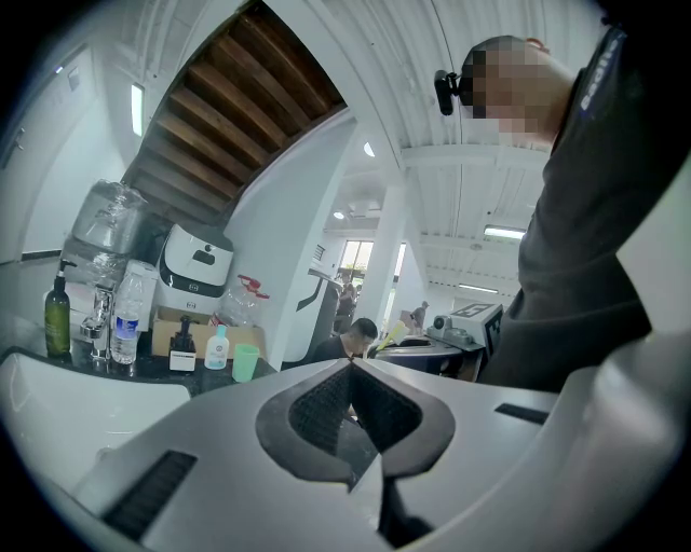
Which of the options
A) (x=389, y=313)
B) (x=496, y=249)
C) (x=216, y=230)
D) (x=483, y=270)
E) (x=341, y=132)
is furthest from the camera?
(x=389, y=313)

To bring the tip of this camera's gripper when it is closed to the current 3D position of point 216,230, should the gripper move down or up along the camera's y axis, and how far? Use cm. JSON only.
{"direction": "up", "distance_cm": 40.9}

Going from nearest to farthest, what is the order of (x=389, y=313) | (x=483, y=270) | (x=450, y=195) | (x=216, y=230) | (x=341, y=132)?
(x=216, y=230), (x=341, y=132), (x=450, y=195), (x=483, y=270), (x=389, y=313)

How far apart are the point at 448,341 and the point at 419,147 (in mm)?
1973

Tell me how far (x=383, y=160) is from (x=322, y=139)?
64.8 cm

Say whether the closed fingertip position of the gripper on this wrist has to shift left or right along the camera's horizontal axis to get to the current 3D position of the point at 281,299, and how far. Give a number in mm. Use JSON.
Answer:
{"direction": "left", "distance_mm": 383}

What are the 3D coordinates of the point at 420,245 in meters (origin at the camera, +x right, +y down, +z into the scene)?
(1.498, -0.644, 3.139)

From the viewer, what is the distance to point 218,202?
1566 mm

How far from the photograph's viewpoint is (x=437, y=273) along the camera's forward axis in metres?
4.221

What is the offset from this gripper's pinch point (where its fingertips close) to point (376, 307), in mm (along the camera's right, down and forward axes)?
(261, 237, 1372)

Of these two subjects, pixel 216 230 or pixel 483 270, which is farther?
pixel 483 270

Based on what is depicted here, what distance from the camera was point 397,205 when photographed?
66.12 inches

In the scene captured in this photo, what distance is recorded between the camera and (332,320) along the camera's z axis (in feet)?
5.176

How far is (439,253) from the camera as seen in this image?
3527mm

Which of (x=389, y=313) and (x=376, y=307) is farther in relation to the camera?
(x=389, y=313)

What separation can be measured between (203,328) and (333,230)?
389.0cm

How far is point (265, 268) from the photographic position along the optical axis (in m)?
1.044

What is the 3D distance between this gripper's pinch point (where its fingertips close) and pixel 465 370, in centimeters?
15.1

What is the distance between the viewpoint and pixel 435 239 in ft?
9.579

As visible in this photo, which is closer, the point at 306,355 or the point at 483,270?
the point at 306,355

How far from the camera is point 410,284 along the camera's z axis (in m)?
4.815

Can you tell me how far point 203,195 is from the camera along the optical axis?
1403 millimetres

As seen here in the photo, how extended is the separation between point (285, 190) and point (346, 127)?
32.36 inches

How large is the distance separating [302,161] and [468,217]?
242.7 cm

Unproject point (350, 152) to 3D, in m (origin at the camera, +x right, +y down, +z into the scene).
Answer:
(0.025, -0.991, 1.114)

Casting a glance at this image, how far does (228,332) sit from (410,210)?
2301mm

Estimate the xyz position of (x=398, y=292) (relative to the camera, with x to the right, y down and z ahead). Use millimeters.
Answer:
(1613, 504, 4943)
